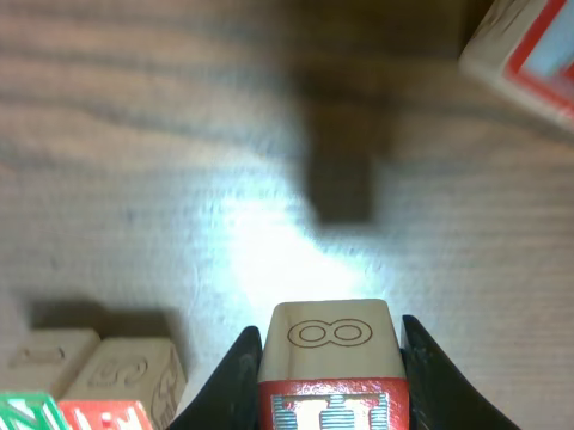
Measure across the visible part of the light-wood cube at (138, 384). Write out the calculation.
True size ≈ 4.0 cm
Edges: (73, 384), (184, 384)
Apparent size = 184 − 73 = 111 px
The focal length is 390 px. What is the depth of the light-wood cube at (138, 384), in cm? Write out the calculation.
Distance from the camera = focal length × true size ÷ apparent size = 390 × 4.0 ÷ 111 = 14.1 cm
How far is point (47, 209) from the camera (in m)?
0.134
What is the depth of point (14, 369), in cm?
13.9
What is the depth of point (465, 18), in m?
0.104
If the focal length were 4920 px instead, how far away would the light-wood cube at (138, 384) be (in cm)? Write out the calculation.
Distance from the camera = focal length × true size ÷ apparent size = 4920 × 4.0 ÷ 111 = 177.3 cm
